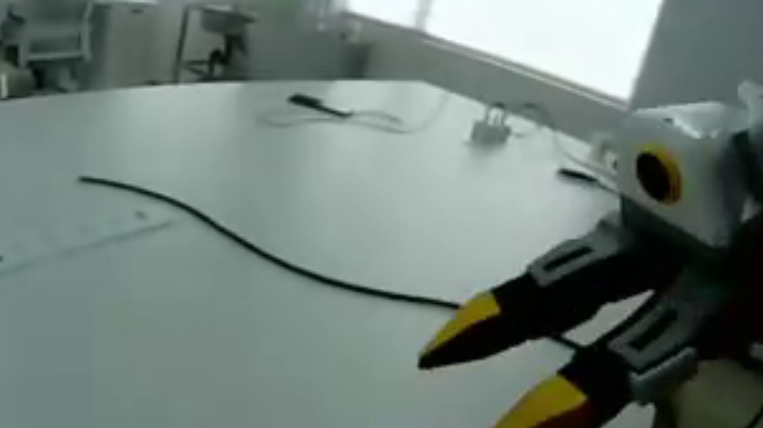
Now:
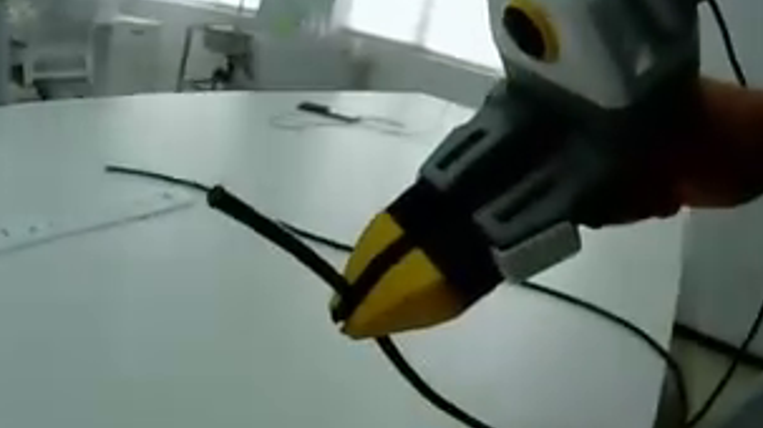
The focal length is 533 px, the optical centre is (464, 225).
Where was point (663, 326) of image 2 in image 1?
hidden
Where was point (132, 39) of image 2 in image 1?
[130, 18]
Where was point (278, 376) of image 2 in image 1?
out of view
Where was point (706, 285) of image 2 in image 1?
hidden
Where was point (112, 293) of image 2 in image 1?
[81, 334]
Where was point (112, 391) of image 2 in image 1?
out of view
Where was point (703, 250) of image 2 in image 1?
hidden
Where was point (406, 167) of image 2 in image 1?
[398, 171]
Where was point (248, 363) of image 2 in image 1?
[217, 418]
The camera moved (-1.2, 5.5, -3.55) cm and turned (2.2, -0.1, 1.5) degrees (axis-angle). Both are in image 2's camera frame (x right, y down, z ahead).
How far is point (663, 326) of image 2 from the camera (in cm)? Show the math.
Same point in image 1: hidden, so can't triangulate
Depth ≈ 64.9 cm
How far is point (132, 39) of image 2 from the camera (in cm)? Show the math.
Same point in image 1: (130, 18)
Lens distortion: too large to triangulate
Depth ≈ 296.4 cm
